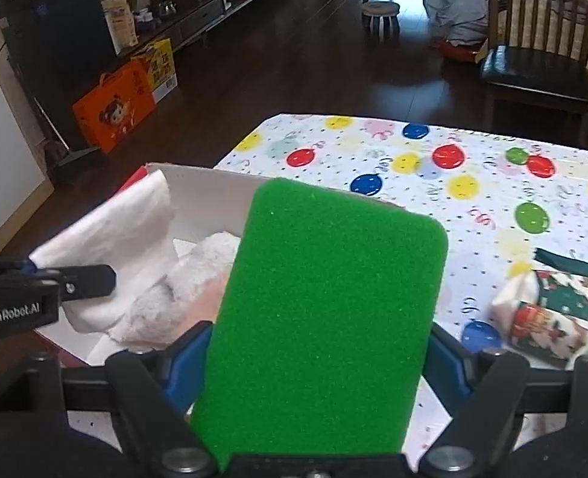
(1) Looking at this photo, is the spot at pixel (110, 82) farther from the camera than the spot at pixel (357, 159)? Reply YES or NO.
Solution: YES
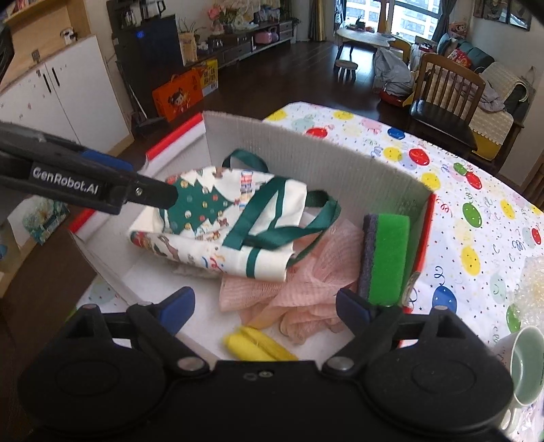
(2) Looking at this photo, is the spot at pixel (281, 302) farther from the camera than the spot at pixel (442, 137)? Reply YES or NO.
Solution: NO
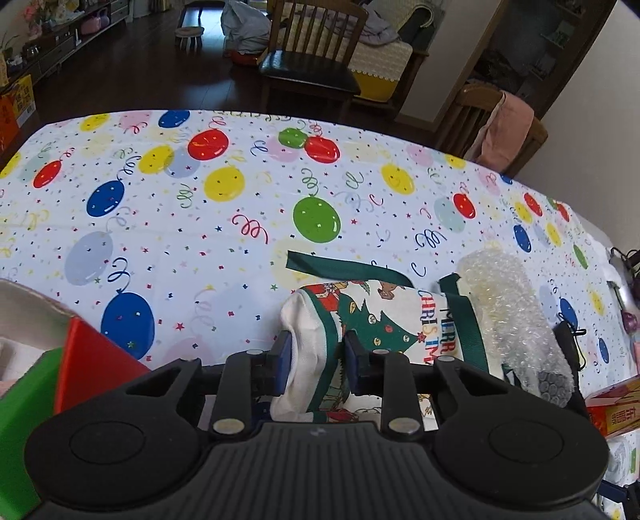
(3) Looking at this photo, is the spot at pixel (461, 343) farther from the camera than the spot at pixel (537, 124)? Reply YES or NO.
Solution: NO
